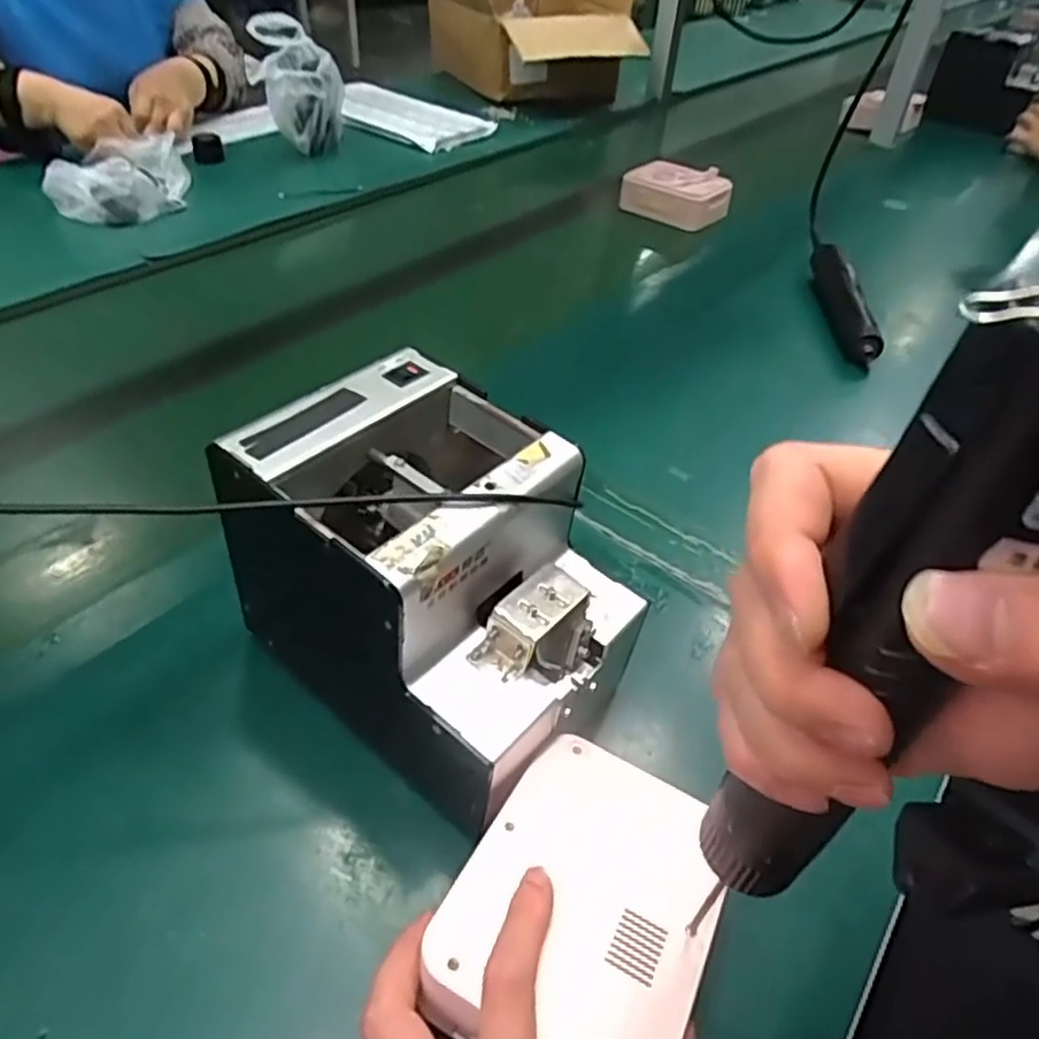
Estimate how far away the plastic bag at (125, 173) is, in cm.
92.0
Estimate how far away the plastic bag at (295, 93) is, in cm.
106.1
